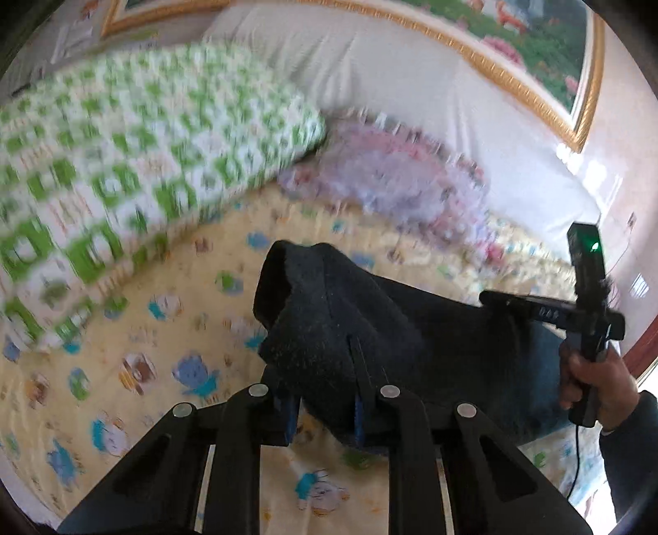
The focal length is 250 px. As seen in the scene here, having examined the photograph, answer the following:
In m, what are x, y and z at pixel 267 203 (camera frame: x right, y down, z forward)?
(-0.079, -0.103, 0.337)

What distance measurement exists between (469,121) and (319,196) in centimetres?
43.3

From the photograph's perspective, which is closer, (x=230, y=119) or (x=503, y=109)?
(x=230, y=119)

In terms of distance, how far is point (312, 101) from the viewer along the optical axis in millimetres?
464

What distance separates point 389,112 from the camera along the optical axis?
459 mm

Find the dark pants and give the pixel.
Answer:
(350, 329)

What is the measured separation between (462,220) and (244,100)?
42.3 cm

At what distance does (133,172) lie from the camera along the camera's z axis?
0.516 ft

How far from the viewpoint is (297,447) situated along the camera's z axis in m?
0.134

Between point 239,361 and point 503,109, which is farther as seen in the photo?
point 503,109

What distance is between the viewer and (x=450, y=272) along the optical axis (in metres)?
0.350

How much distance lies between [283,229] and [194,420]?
0.864ft

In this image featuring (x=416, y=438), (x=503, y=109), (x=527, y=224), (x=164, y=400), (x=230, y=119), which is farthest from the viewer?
(x=527, y=224)

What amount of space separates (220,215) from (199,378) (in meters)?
0.209

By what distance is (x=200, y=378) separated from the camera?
15.0 cm

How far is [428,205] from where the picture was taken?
1.312ft

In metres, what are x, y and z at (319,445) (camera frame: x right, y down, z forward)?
(-0.003, 0.110, 0.139)

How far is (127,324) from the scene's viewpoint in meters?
0.154
